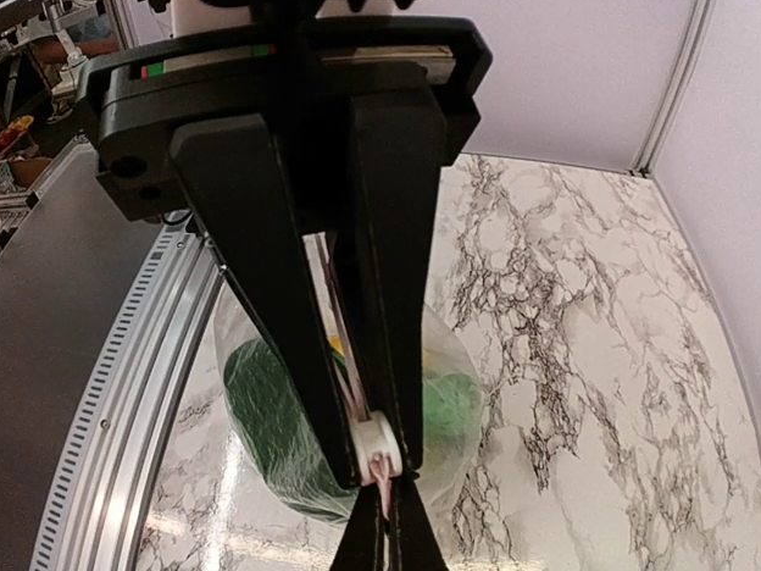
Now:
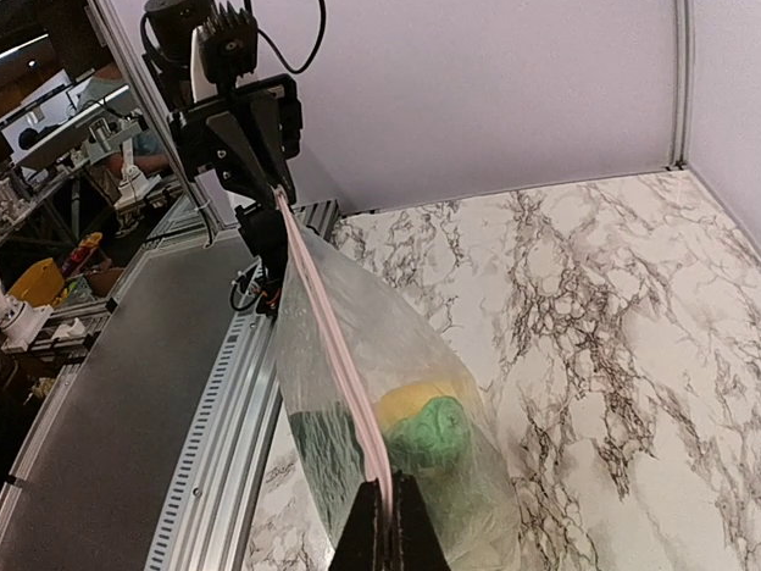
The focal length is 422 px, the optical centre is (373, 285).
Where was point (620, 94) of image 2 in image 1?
[606, 89]
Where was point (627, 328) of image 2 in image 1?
[568, 322]
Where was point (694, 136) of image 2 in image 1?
[666, 150]
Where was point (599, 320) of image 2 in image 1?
[542, 307]
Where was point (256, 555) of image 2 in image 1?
[165, 501]
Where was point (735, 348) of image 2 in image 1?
[667, 366]
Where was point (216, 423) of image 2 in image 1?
[130, 349]
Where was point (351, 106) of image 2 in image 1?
hidden
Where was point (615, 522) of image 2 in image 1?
[531, 514]
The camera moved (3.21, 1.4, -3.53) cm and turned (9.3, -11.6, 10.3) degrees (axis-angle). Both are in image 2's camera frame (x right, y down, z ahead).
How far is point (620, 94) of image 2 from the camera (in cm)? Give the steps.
Match in image 1: (606, 89)
Lens distortion: too large to triangulate
Depth: about 63.1 cm
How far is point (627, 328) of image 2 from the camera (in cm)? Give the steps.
Match in image 1: (568, 322)
Lens distortion: too large to triangulate
Depth: about 44.5 cm
